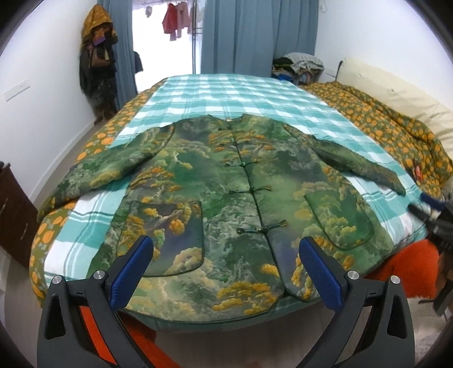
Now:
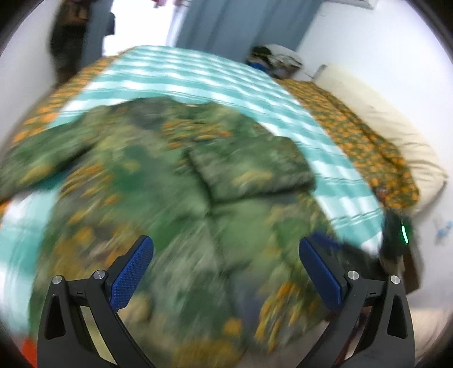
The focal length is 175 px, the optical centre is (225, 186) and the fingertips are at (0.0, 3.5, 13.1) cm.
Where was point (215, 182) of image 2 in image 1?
[255, 170]
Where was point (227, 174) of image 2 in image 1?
[265, 164]
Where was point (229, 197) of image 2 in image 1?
[268, 178]
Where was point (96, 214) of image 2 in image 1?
[161, 198]
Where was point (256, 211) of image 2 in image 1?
[290, 186]
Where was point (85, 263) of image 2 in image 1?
[150, 229]
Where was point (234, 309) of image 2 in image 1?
[272, 255]
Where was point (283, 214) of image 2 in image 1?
[314, 187]
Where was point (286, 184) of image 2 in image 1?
[315, 166]
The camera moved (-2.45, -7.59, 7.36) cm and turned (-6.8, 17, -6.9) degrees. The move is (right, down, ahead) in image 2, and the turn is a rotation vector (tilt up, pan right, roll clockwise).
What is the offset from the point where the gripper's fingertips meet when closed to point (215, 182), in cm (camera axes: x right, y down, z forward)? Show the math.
Match in image 1: (255, 170)
Lens distortion: small
Corrected for the turn = (255, 170) rotated by (6.8, -17, 6.9) degrees = (206, 149)
Parallax in y = 149 - 182 = -33 px
Pixels from centre = 149 - 186 = -37 px
Depth = (focal length * move down - pixels from centre * move ahead) / parallax = (175 * (-7.59) - (-37) * 7.36) / (-33) = (-1328.25 - (-272.32)) / (-33) = -1055.93 / (-33) = 32.0 cm
Right of the camera: about -2.0 cm
Down from the camera: about -0.6 cm
From the fingertips = (right, down, depth) - fingertips = (-2.0, -0.6, 32.0) - (0.0, 3.5, 13.1) = (-2.0, -4.1, 18.9) cm
Between the fingers? no
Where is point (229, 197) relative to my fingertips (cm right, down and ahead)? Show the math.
Match in image 1: (268, 178)
Lens distortion: small
Corrected for the turn = (268, 178) rotated by (6.8, -17, 6.9) degrees = (217, 159)
Parallax in y = 159 - 197 = -38 px
Pixels from centre = 159 - 186 = -27 px
Depth = (focal length * move down - pixels from centre * move ahead) / parallax = (175 * (-7.59) - (-27) * 7.36) / (-38) = (-1328.25 - (-198.72)) / (-38) = -1129.53 / (-38) = 29.7 cm
Right of the camera: about 0.6 cm
Down from the camera: about 2.0 cm
From the fingertips = (right, down, depth) - fingertips = (0.6, 2.0, 29.7) - (0.0, 3.5, 13.1) = (0.6, -1.5, 16.6) cm
Between the fingers? no
